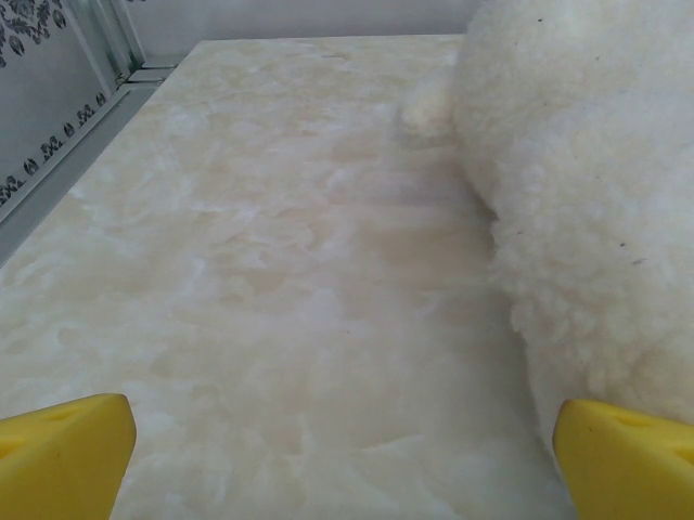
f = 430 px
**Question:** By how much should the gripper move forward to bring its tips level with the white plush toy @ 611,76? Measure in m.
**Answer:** 0.065 metres more.

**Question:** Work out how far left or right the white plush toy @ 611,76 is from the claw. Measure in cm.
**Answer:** For the white plush toy @ 611,76: 7.7 centimetres right.

